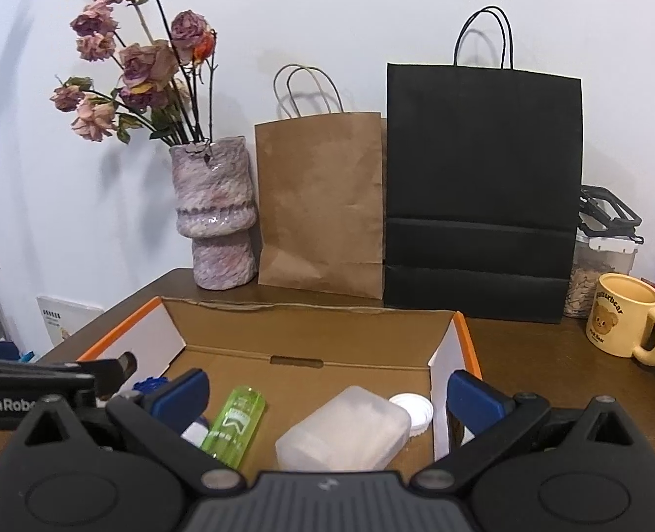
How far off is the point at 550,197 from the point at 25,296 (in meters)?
1.60

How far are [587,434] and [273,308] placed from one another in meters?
0.34

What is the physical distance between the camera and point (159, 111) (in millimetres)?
507

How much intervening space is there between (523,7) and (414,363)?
54.9 centimetres

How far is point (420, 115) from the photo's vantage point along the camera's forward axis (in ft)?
1.37

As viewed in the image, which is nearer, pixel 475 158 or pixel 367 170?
pixel 475 158

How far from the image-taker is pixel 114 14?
0.58 meters

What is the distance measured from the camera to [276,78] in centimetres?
52.8

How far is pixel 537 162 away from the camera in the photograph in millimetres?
385

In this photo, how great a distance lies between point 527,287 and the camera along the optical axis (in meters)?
0.43

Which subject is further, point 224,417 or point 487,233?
point 487,233

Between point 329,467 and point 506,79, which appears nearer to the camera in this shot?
point 329,467

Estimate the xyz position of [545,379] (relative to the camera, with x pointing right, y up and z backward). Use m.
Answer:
(0.236, -0.120, -0.330)

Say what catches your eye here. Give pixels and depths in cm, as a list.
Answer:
- yellow mug [626,322]: 32.7 cm
- table [525,364]: 36.2 cm
- black paper bag [483,187]: 42.0 cm
- vase [215,216]: 53.9 cm
- brown paper bag [321,202]: 53.5 cm

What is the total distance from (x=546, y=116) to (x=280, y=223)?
42.2cm

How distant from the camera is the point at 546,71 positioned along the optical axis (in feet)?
1.40

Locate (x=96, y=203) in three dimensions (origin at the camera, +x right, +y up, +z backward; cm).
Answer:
(-57.4, 16.4, -77.0)

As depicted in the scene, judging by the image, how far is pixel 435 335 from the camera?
13.73 inches
